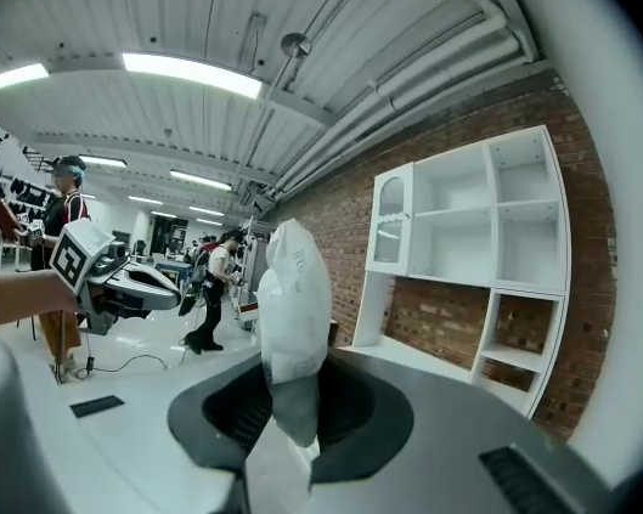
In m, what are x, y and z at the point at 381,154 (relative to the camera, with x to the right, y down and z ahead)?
(0.585, -0.965, 1.613)

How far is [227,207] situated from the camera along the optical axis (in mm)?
4160

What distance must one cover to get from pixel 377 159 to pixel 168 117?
2.788m

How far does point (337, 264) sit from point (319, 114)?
1.585 metres

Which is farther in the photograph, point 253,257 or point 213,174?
point 213,174

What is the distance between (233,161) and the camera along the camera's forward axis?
2957 millimetres

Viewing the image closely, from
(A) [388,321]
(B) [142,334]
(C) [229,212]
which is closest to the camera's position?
(A) [388,321]

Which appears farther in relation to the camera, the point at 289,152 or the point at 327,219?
the point at 289,152

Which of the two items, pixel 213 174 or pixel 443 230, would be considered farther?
pixel 213 174

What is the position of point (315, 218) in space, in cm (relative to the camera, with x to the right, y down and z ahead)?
(-7.9, -54.1, 251.4)

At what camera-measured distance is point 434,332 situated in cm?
99.8

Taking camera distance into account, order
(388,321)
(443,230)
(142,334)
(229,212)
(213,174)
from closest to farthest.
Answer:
(443,230) → (388,321) → (142,334) → (213,174) → (229,212)

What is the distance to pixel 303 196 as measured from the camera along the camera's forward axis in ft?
9.871

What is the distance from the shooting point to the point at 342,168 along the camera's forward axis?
7.036 feet

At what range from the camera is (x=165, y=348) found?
1.533 m

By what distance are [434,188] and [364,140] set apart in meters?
0.930

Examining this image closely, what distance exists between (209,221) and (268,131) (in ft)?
9.945

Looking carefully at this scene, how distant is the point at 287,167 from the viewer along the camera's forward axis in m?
3.084

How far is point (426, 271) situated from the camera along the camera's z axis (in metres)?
1.025

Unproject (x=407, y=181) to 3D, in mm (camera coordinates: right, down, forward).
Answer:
(496, -424, 974)

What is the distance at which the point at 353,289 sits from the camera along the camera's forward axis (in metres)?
1.678

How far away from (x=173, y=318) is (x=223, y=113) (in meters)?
3.174

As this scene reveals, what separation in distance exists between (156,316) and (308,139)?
3633mm
